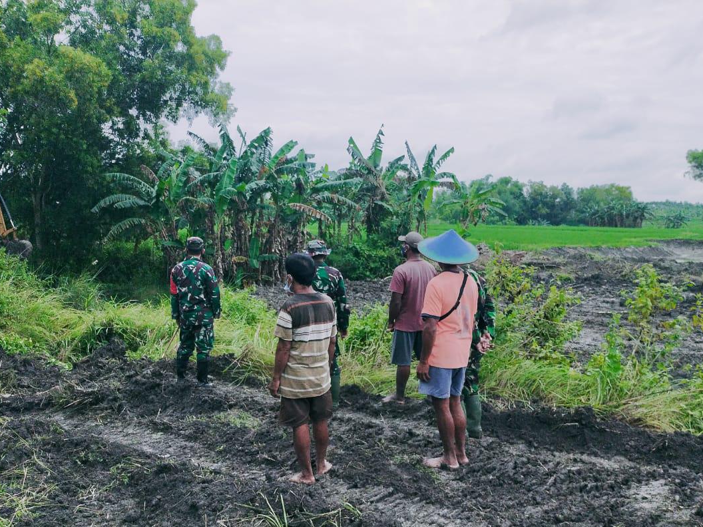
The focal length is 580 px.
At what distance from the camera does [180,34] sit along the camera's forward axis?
55.9ft

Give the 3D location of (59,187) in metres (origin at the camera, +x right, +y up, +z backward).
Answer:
(-8.19, 2.14, -16.41)

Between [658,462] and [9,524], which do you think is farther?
[658,462]

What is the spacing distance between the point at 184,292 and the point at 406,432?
2854 millimetres

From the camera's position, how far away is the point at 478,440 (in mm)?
4940

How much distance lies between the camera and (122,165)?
16451mm

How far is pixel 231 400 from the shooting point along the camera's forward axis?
5904 mm

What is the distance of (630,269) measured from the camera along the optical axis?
64.3 feet

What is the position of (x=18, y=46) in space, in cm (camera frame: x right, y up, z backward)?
(-814, 531, -1433)

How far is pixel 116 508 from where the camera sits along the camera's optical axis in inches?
152

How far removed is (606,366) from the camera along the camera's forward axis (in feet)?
18.3

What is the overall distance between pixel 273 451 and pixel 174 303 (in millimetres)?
2444

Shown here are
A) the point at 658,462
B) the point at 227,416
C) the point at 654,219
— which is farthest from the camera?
the point at 654,219

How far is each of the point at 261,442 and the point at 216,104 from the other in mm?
14904

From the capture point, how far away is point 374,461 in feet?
14.7

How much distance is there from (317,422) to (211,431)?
1495 millimetres

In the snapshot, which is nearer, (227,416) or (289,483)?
(289,483)

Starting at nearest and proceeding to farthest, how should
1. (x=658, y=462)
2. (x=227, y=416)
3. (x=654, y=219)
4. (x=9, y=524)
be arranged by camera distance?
(x=9, y=524) → (x=658, y=462) → (x=227, y=416) → (x=654, y=219)

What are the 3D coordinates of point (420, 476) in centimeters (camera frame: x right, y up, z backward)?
(50, -154, -424)

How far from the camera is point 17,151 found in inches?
585

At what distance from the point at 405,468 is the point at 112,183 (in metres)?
14.0

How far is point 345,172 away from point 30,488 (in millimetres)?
16365

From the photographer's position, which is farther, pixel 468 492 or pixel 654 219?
pixel 654 219
